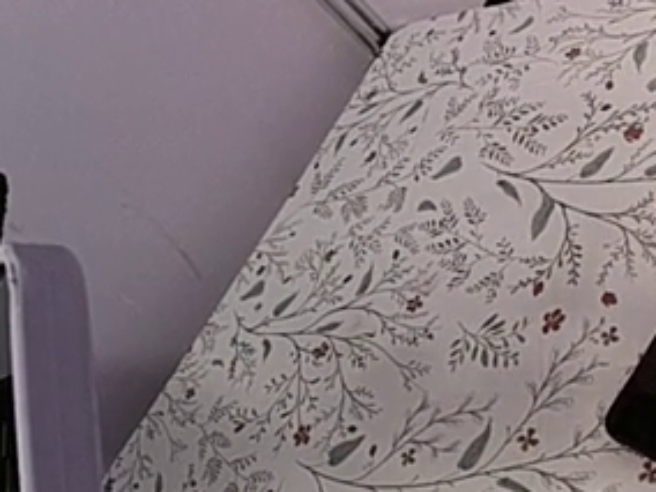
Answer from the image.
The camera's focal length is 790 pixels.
how far is it the spot at (292, 102) to the spot at (130, 218)
Measure in meters. Answer: About 0.238 m.
How far does the spot at (179, 349) lie from the point of view of this shot in meters? Answer: About 0.839 m.
In terms of distance to the camera, which is greater: the spot at (426, 333) or the spot at (292, 102)? Answer: The spot at (292, 102).
Estimate depth: the spot at (326, 79). Measure in meters. Answer: About 0.927 m.
So how far away from us is the spot at (451, 356) in this picture in meters? Answer: About 0.519 m.
